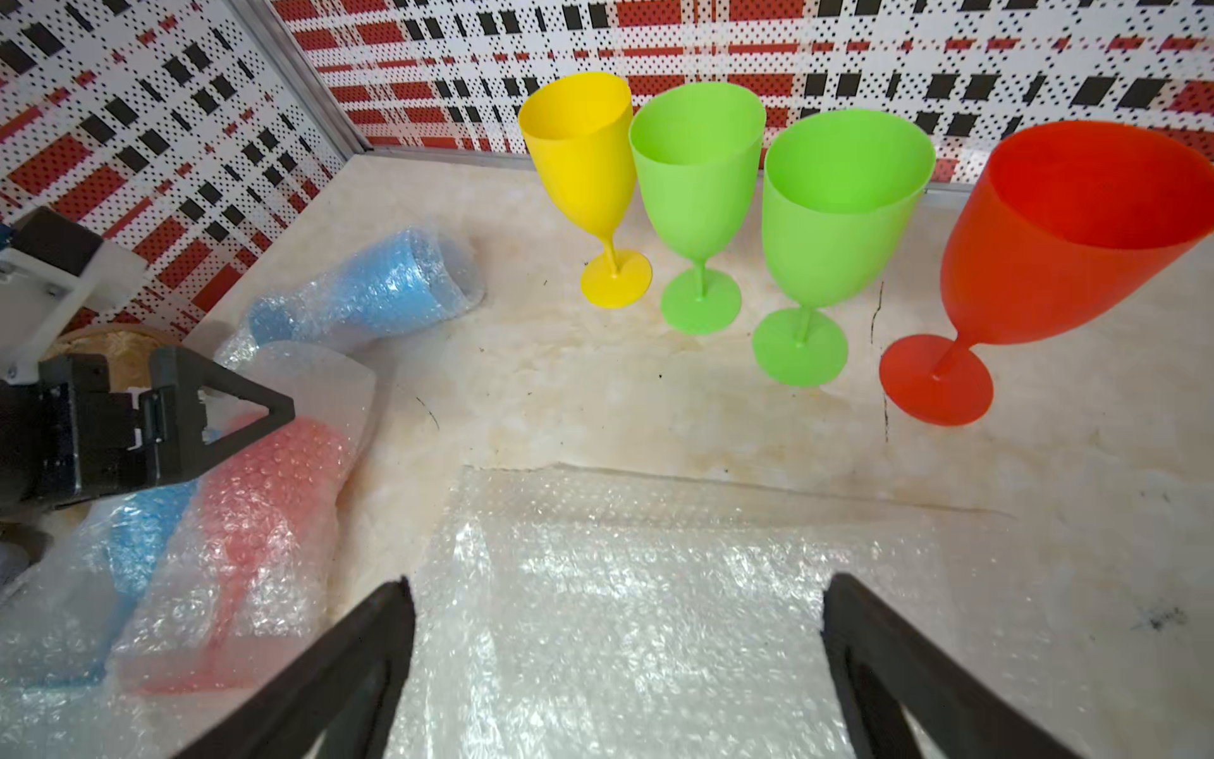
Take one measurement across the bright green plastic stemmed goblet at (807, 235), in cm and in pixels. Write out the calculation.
Real size ≈ 7.4 cm
Opposite edges: (763, 215), (882, 269)
Size in the image = √((882 − 763)² + (269 − 215)²) = 131 px
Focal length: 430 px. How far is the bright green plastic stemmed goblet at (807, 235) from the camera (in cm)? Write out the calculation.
Depth = focal length × real size / size in the image = 430 × 7.4 / 131 = 24.3 cm
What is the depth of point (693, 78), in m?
0.472
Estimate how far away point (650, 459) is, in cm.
34.0
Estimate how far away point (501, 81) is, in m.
0.550
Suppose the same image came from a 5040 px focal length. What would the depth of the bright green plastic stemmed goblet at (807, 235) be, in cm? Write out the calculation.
Depth = focal length × real size / size in the image = 5040 × 7.4 / 131 = 284.7 cm
